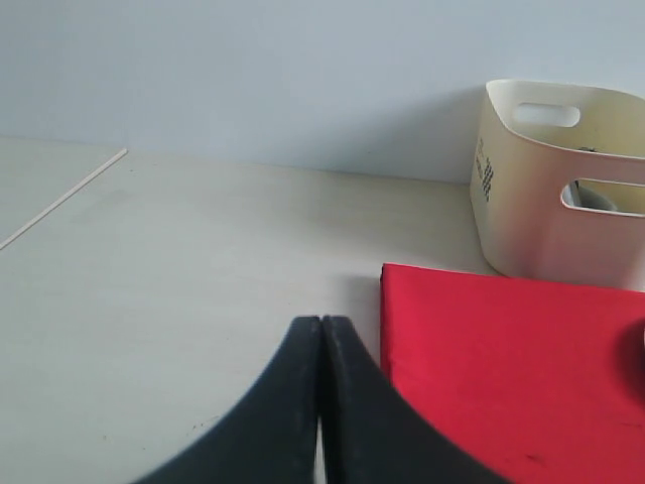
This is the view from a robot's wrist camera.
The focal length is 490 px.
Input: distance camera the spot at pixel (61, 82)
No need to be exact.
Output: About 67 cm from the camera.
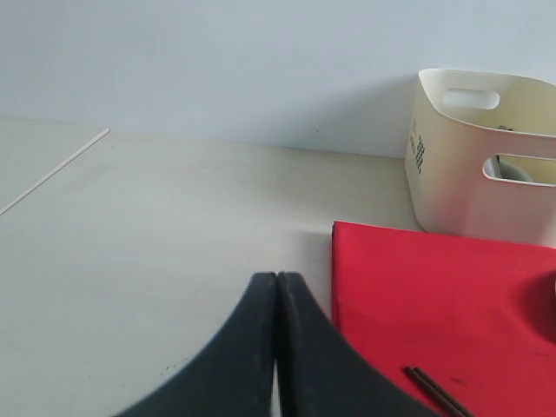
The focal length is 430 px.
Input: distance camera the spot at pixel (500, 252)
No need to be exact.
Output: About 45 cm from the camera.
